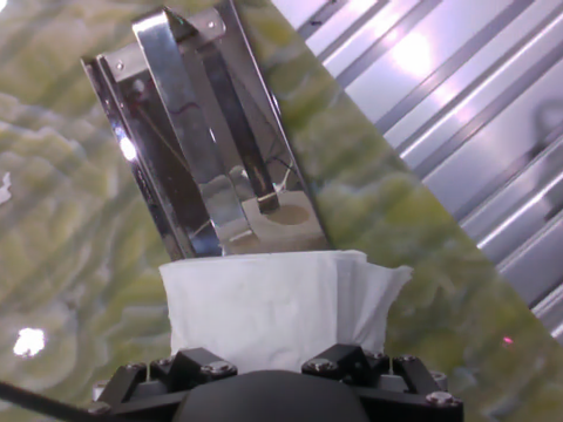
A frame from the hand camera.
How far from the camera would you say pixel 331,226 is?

35.6 cm.

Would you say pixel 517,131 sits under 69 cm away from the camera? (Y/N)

Y.

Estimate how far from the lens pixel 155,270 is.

36.0 cm.

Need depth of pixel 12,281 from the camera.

36.2 cm.

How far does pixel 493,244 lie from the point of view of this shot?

35.8 cm.

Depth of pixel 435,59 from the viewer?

34.7 cm.

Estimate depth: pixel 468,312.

36.1 cm.

